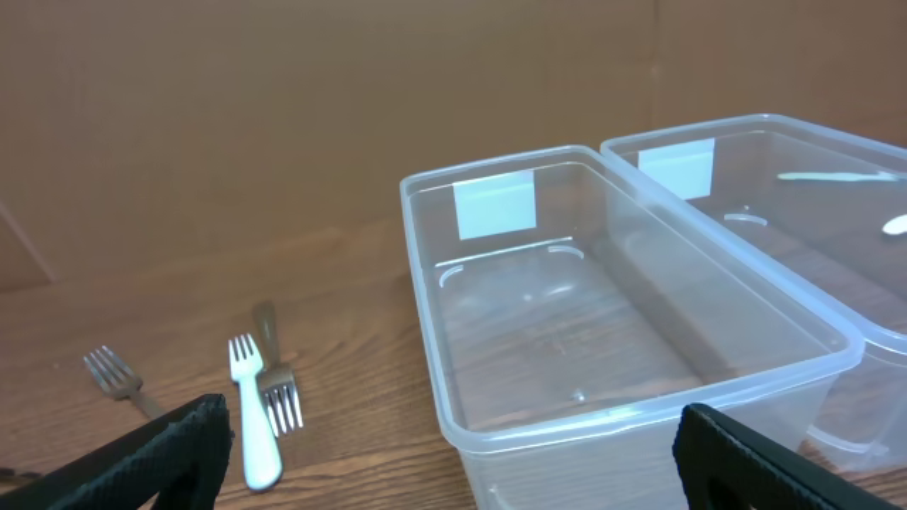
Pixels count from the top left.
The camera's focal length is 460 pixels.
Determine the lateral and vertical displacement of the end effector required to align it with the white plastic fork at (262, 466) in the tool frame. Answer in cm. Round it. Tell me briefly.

Move 12 cm left and 17 cm down.

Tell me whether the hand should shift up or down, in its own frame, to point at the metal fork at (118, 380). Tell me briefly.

The gripper should go down.

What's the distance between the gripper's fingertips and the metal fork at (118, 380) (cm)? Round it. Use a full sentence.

The Euclidean distance from the gripper fingertips to the metal fork at (118, 380) is 41 cm.

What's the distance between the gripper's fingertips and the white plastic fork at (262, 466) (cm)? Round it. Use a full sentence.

The Euclidean distance from the gripper fingertips to the white plastic fork at (262, 466) is 25 cm.

